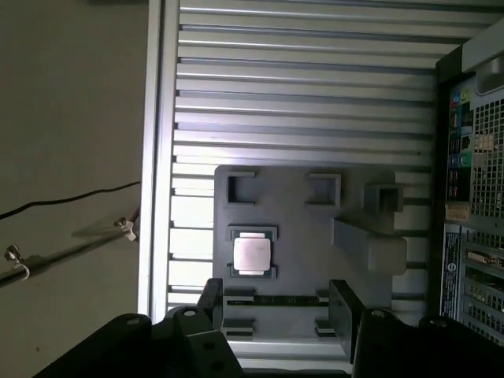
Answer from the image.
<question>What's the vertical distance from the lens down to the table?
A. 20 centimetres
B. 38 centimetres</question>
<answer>B</answer>
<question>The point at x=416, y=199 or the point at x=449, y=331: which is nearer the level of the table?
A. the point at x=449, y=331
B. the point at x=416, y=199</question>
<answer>B</answer>
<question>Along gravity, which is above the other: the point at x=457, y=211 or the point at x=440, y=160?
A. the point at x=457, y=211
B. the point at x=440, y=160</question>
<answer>A</answer>
